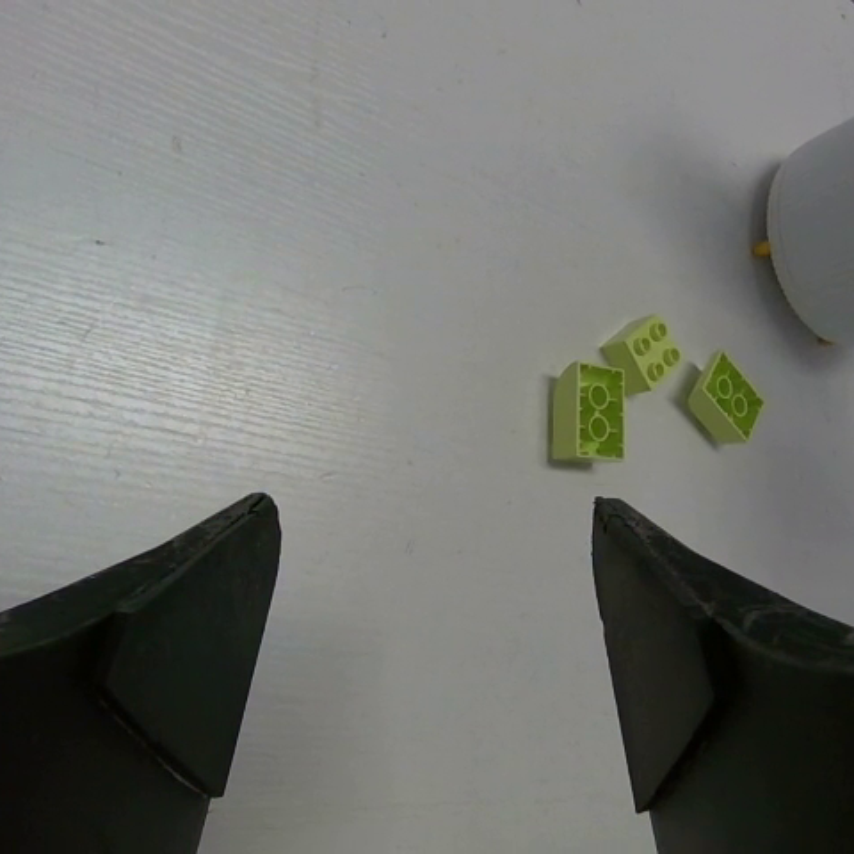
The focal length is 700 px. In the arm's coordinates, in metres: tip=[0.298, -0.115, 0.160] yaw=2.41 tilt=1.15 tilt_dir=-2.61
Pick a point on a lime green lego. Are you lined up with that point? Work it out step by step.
Lime green lego: pixel (588, 410)
Going straight down, the gripper lands at: (234, 529)
Gap right in the image ≈ 0.166 m
Gap up in the image ≈ 0.063 m
Image right, in the arm's axes = (cos(yaw), sin(yaw)) = (cos(2.41), sin(2.41)) = (-0.744, 0.668)
Image up, in the arm's axes = (-sin(yaw), cos(yaw)) = (-0.668, -0.744)
Move = gap right × image right + gap up × image up = 0.166 × (-0.744, 0.668) + 0.063 × (-0.668, -0.744) = (-0.166, 0.064) m
Goal = tip + move = (0.298, -0.115) + (-0.166, 0.064) = (0.132, -0.051) m
Distance to move = √((-0.166)² + 0.064²) = 0.178 m
Lined up (within 0.02 m)? 0.178 ≥ 0.02, so no
